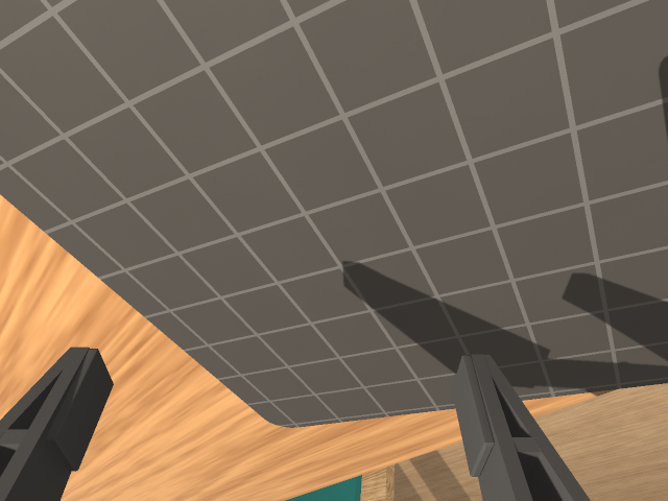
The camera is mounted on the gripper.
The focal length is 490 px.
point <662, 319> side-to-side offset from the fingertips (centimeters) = 14.9 right
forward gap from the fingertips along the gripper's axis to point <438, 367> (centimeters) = 8.0
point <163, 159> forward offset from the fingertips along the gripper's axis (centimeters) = 7.9
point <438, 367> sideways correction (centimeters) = 6.5 right
